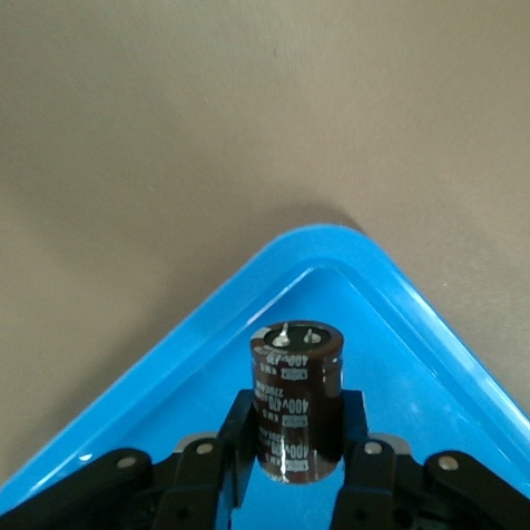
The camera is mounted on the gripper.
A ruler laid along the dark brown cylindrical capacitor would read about 51 millimeters.
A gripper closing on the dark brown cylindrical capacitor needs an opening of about 28 millimeters.
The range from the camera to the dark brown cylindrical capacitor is 128 millimeters.
